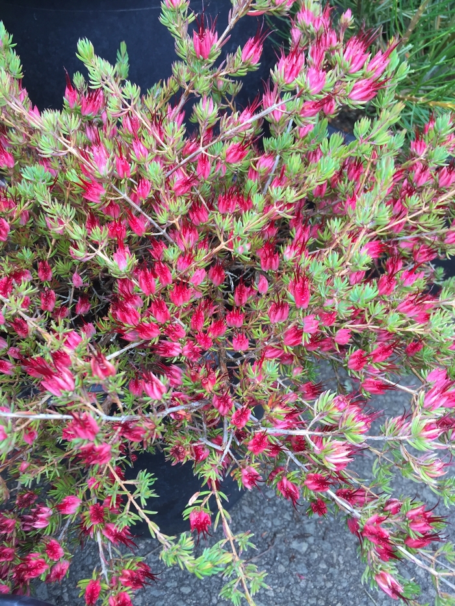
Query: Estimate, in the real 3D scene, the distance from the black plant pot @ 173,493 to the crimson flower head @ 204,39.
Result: 56.5 centimeters
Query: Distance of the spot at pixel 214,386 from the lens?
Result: 82.4 centimeters
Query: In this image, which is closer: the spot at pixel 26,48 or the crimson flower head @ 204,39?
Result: the crimson flower head @ 204,39
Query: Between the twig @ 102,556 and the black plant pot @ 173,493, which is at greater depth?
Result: the black plant pot
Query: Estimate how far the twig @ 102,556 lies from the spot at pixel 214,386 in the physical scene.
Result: 20.1 centimeters
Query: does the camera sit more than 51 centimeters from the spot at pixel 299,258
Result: yes
